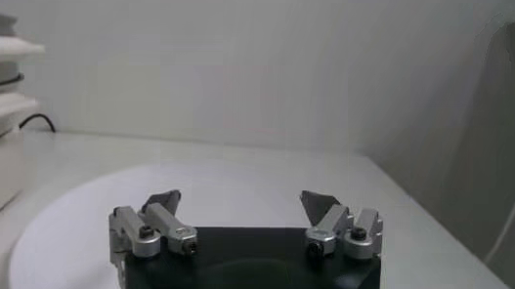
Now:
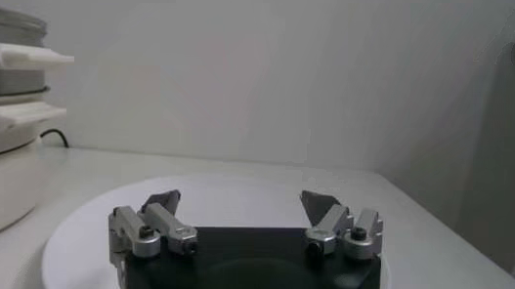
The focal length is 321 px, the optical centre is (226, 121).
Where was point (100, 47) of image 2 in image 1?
[82, 29]
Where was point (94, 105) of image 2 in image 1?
[78, 90]
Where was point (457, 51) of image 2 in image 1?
[449, 32]
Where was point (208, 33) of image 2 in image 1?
[193, 15]
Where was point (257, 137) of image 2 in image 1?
[244, 121]
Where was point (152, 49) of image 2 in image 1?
[136, 31]
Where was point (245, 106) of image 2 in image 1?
[232, 90]
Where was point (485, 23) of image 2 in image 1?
[479, 3]
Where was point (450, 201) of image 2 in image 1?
[435, 184]
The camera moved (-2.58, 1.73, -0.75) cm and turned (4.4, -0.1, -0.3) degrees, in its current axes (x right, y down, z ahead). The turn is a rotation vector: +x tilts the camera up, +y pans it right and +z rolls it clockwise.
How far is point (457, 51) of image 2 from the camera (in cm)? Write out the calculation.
Match in image 1: (449, 32)
Lens distortion: small
With the camera's turn undone = (449, 32) rotated by (-4.4, 0.1, 0.3) degrees = (446, 59)
Disparity in x = 446 - 457 = -11 px
Pixels from centre = 446 - 226 = 220 px
Depth = (focal length * move right - pixels from centre * move ahead) / disparity = (321 * (-2.58) - 220 * (-0.75)) / (-11) = (-828.18 - (-165)) / (-11) = -663.18 / (-11) = 60.3 cm
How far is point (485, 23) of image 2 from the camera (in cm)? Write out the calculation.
Match in image 1: (479, 3)
Lens distortion: small
With the camera's turn undone = (479, 3) rotated by (-4.4, 0.1, 0.3) degrees = (474, 31)
Disparity in x = 474 - 485 = -11 px
Pixels from centre = 474 - 226 = 248 px
Depth = (focal length * move right - pixels from centre * move ahead) / disparity = (321 * (-2.58) - 248 * (-0.75)) / (-11) = (-828.18 - (-186)) / (-11) = -642.18 / (-11) = 58.4 cm
